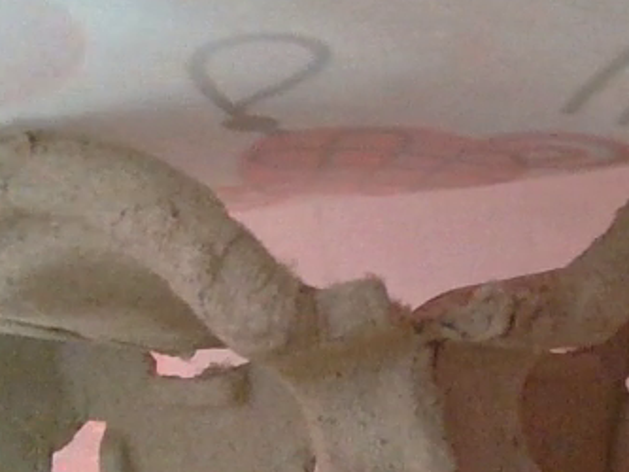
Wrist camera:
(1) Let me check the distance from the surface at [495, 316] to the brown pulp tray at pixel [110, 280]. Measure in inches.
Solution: A straight line from the surface at [495, 316] to the brown pulp tray at pixel [110, 280] would be 1.7 in long.
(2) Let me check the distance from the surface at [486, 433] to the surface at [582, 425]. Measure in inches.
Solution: A straight line from the surface at [486, 433] to the surface at [582, 425] would be 1.8 in long.
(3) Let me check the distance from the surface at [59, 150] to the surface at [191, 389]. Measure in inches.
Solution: A straight line from the surface at [59, 150] to the surface at [191, 389] would be 2.3 in long.
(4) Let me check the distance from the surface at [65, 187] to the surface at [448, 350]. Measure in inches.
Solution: A straight line from the surface at [65, 187] to the surface at [448, 350] would be 1.5 in long.
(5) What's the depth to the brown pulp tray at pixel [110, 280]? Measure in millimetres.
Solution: The brown pulp tray at pixel [110, 280] appears at a camera distance of 86 mm.
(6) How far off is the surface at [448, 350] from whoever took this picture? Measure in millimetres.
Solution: The camera sees the surface at [448, 350] at a depth of 69 mm.
